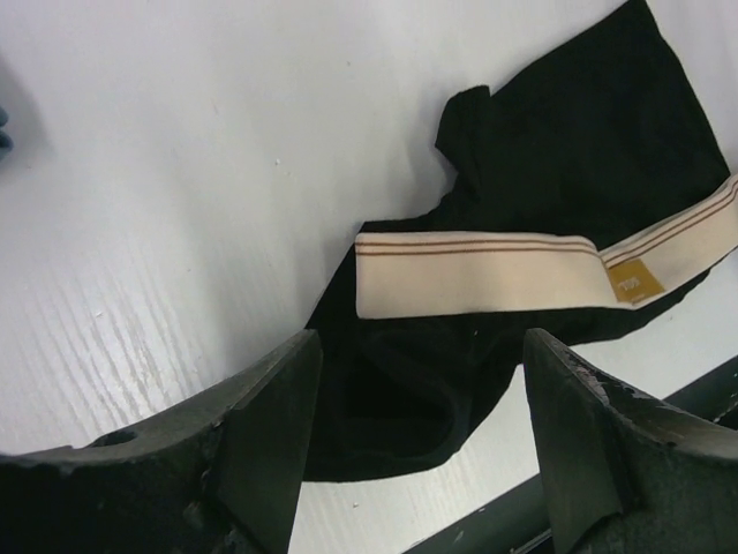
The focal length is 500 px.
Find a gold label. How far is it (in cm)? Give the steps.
Location: (634, 283)
Endpoints: (627, 261), (642, 299)
Span in the image = sqrt((642 - 627)^2 + (299 - 261)^2) = 41 px
Physical span: about 2.3 cm
Distance = focal length * physical span / span in the image = 500 * 2.3 / 41 = 28.0 cm
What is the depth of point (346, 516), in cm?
22.7
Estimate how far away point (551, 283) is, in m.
0.220
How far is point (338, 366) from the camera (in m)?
0.190
